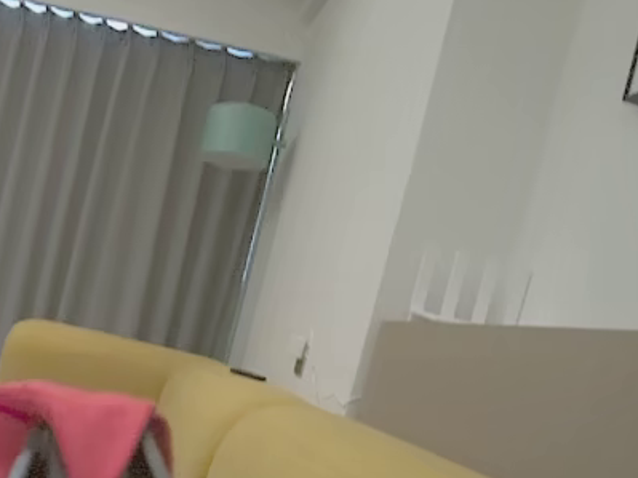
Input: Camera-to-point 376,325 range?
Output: 1.88 m
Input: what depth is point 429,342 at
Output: 1.58 m
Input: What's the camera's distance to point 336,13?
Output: 3.33 m
